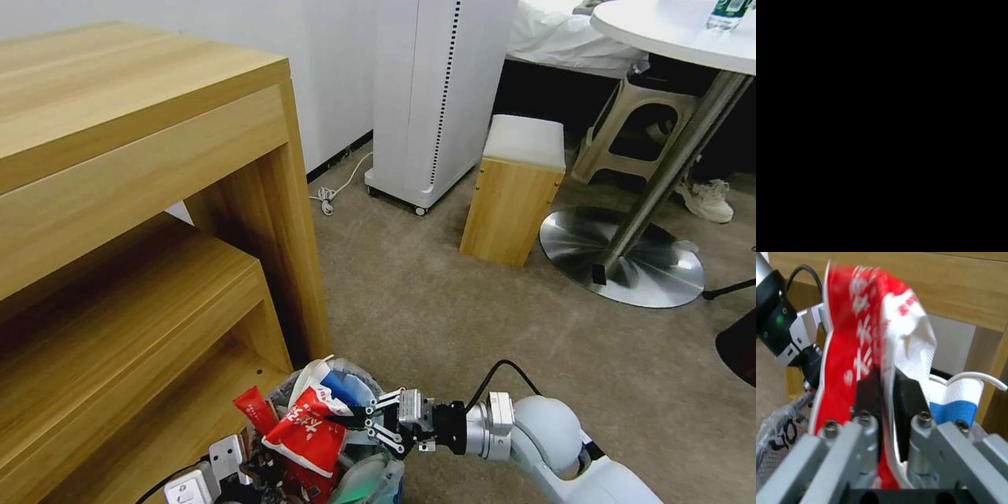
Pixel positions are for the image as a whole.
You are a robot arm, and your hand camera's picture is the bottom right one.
1. How far away from the viewer does point (999, 298) sit? I need it in cm. No need to be exact.
29
2. How far from the camera would you say point (946, 302) is? I need it in cm. No need to be exact.
32
3. Is point (946, 305) in excess of 20 cm from the lens?
Yes.
4. Give me the range from the camera to point (951, 314). I need it in cm. No need to be exact.
32
